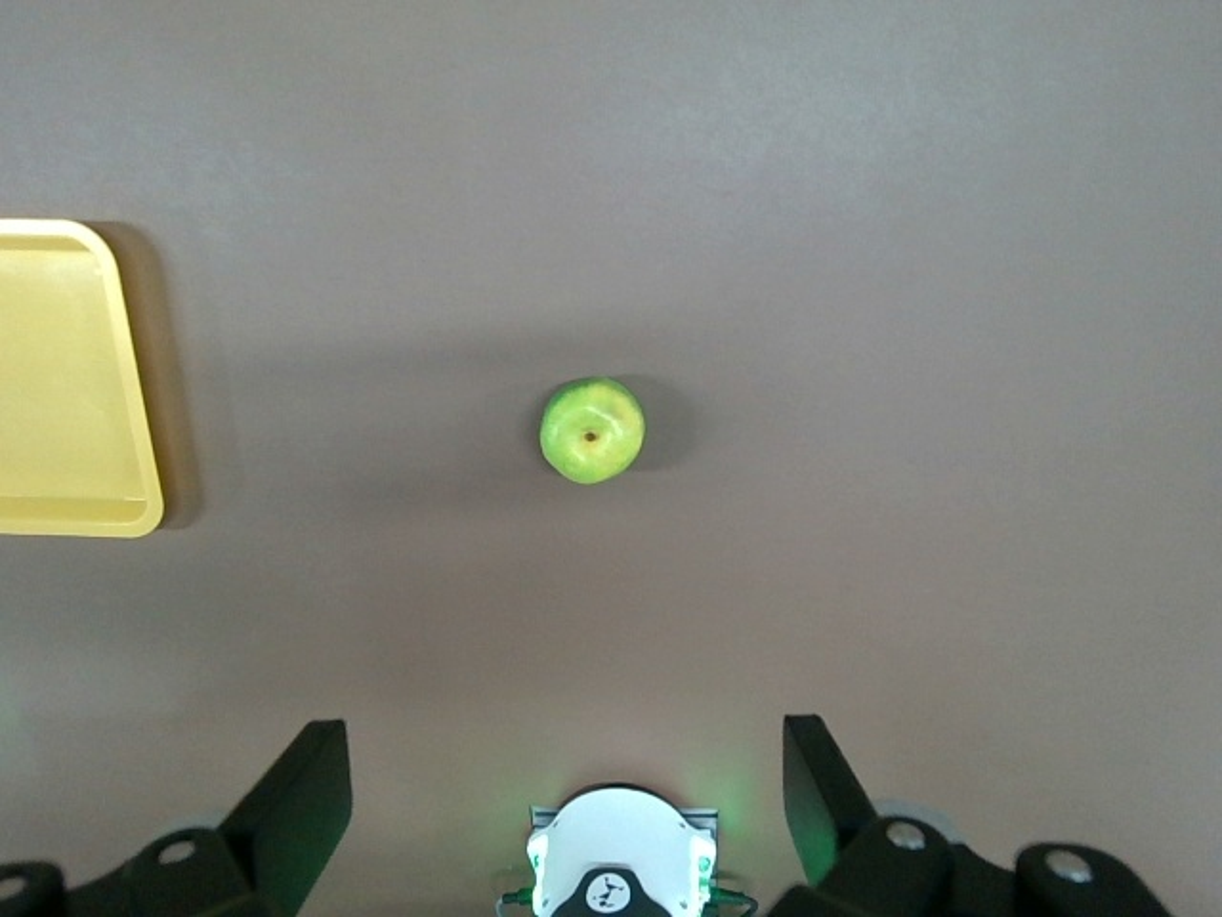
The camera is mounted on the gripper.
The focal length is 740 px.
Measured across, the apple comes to 7.9 cm.
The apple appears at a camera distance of 54.7 cm.
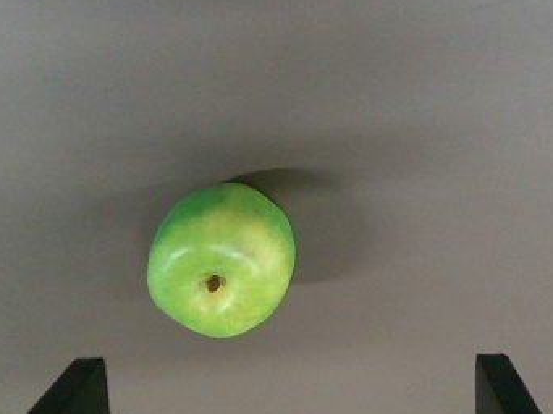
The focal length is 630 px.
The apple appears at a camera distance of 32.2 cm.
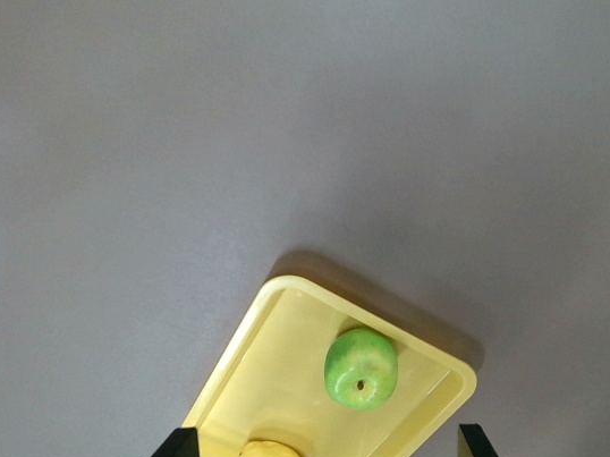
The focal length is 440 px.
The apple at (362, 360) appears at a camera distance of 44.1 cm.
